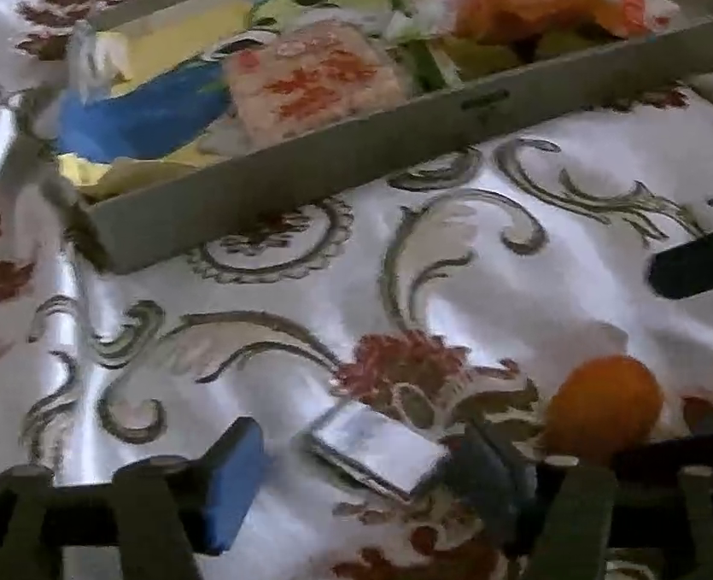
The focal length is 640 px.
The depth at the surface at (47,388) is 6 inches.
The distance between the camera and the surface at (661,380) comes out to 7 inches.
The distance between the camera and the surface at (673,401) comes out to 7 inches.
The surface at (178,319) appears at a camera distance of 8 inches.
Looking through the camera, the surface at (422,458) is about 6 inches away.
